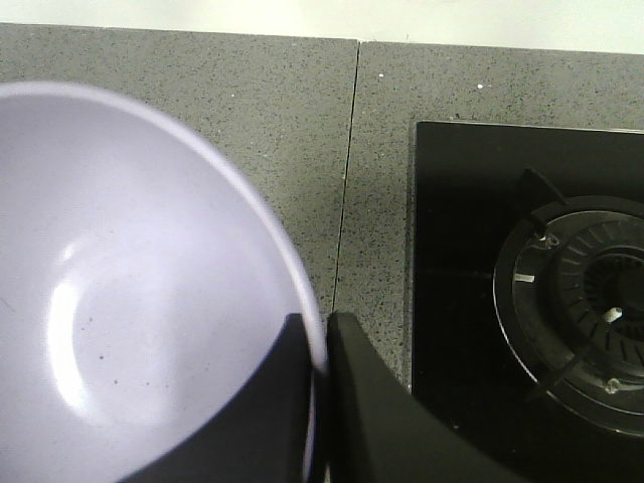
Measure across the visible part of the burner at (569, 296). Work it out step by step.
Physical size ≈ 16.3 cm
Endpoints: (569, 198), (569, 409)
Size in the image = 409 − 198 = 211 px
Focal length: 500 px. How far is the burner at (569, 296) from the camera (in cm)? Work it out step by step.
Distance from the camera = focal length × physical size ÷ size in the image = 500 × 16.3 ÷ 211 = 38.6 cm
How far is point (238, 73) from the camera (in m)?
0.509
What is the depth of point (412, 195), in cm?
43.1
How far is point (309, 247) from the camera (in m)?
0.409
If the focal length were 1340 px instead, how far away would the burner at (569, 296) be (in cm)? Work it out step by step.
Distance from the camera = focal length × physical size ÷ size in the image = 1340 × 16.3 ÷ 211 = 103.5 cm
